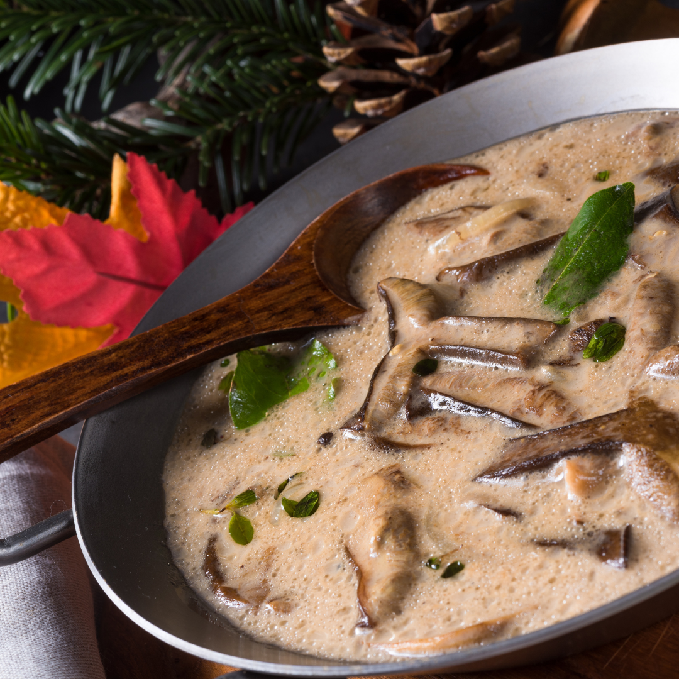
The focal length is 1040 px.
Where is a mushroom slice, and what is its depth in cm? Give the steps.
Pixel: (383, 546)
Endpoints: (378, 623), (388, 467)
Span in the image = sqrt((388 - 378)**2 + (623 - 467)**2) = 156 px
Physical span ~ 3.9 cm
Depth = focal length * physical span / span in the image = 1040 * 3.9 / 156 = 26.0 cm
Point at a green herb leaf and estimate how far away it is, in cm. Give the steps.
Pixel: (590, 248)
Endpoints: (553, 308), (629, 182)
Span in the image = sqrt((629 - 553)**2 + (308 - 182)**2) = 147 px
Physical span ~ 4.1 cm
Depth = focal length * physical span / span in the image = 1040 * 4.1 / 147 = 29.0 cm
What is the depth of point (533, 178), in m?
0.33
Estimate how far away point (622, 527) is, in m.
0.24
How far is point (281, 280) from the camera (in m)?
0.33
